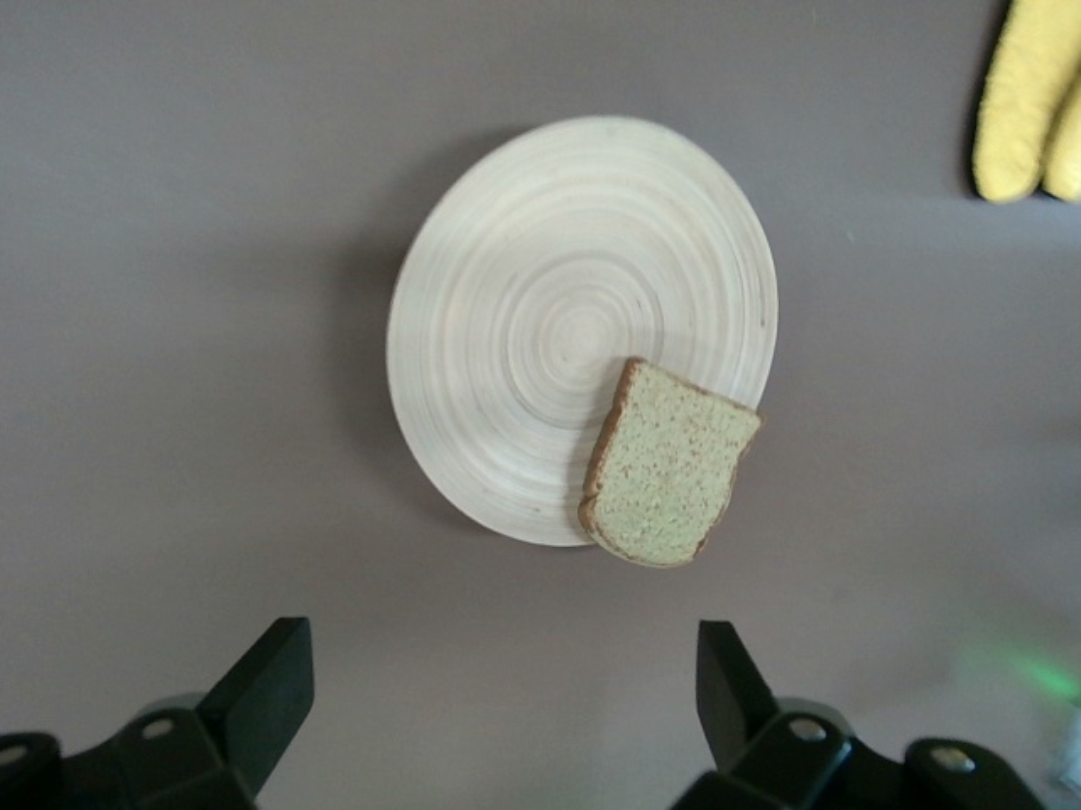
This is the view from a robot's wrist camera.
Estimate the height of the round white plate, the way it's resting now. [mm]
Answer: approx. 33 millimeters
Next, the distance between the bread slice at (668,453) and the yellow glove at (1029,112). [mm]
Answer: approx. 481 millimeters
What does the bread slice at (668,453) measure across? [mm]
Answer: approx. 115 millimeters
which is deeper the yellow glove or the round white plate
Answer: the yellow glove
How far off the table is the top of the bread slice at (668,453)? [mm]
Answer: approx. 62 millimeters
